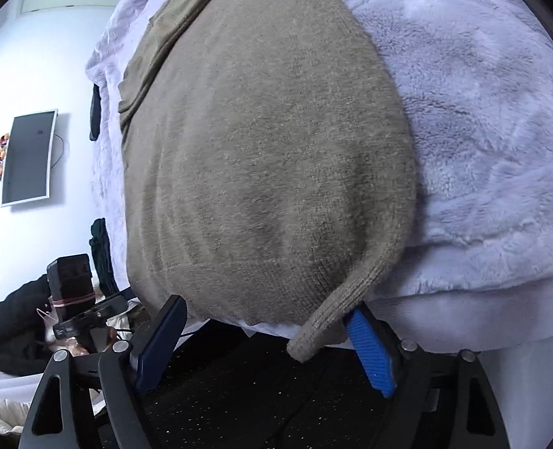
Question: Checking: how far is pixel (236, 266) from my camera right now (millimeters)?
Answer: 130

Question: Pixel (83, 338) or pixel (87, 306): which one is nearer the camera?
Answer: pixel (83, 338)

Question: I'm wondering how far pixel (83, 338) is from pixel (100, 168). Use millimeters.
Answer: 597

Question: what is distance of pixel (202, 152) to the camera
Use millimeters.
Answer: 131

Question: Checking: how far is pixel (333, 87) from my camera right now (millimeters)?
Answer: 72

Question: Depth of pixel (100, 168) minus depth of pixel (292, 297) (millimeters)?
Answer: 472

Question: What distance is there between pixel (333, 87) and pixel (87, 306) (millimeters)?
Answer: 376

